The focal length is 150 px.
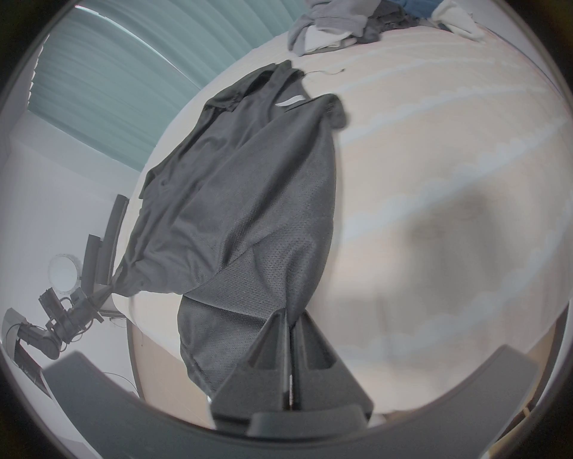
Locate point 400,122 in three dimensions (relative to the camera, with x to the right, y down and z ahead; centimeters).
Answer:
(9.2, -8.6, 9.0)

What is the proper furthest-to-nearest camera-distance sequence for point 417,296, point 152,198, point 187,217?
point 152,198 > point 187,217 > point 417,296

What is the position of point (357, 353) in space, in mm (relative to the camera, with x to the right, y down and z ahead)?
(41, 72, 69)

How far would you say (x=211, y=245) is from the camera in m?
0.137

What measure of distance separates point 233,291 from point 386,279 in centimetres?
10.5

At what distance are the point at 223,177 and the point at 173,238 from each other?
0.112 metres

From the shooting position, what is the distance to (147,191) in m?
0.357

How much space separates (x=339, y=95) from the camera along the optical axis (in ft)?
0.417

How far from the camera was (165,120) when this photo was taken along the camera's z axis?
1195 mm

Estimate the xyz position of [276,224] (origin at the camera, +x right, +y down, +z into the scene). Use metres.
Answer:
(-0.007, -0.004, 0.111)

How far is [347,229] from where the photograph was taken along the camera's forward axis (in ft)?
0.304

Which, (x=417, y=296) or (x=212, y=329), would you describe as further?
(x=212, y=329)

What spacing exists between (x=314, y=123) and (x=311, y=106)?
0.059 feet

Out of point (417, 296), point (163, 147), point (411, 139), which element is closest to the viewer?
point (417, 296)

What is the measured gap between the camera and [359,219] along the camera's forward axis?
0.091 m

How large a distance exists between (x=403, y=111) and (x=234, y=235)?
0.179 meters

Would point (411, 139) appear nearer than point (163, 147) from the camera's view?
Yes

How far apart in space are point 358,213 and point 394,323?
68 millimetres

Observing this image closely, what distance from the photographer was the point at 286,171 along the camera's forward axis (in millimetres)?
114

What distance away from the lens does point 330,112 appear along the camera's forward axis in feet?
0.358

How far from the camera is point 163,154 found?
48.1 cm

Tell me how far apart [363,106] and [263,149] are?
0.339 ft

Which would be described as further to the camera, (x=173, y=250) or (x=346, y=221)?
(x=173, y=250)
